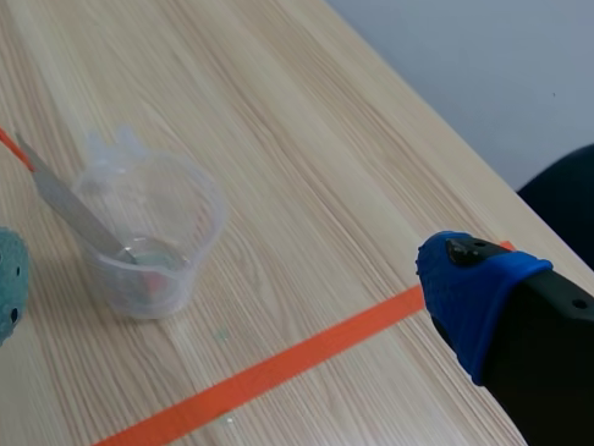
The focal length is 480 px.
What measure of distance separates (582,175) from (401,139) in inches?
8.08

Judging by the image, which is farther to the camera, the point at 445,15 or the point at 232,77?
the point at 445,15

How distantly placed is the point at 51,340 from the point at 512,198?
18.06 inches

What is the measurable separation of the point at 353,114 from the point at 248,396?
33.5 cm

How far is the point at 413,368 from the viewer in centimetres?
36.5

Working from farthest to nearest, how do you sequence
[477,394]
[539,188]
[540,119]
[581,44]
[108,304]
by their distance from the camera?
[540,119]
[581,44]
[539,188]
[477,394]
[108,304]

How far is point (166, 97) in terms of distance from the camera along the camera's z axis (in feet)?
1.55

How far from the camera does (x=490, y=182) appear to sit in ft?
1.73

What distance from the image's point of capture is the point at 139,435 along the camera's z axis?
0.28 m

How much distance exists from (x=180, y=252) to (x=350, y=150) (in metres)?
0.22

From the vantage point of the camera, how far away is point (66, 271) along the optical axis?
0.34 meters

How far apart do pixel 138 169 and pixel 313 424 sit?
251 millimetres

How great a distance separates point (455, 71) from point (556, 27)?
0.575 feet

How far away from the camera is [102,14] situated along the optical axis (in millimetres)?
526

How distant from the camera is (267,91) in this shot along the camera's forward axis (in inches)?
20.42

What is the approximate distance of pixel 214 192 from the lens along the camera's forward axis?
1.358 ft

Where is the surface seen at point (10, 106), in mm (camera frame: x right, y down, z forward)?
(-256, -104, 413)

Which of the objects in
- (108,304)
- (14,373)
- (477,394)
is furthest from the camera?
(477,394)

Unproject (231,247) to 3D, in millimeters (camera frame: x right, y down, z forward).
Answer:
(-53, 20, 387)

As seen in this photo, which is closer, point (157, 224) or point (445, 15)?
point (157, 224)

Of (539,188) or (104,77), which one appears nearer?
(104,77)

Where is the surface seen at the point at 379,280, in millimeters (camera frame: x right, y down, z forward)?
(69, 49, 407)

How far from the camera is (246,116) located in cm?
48.7
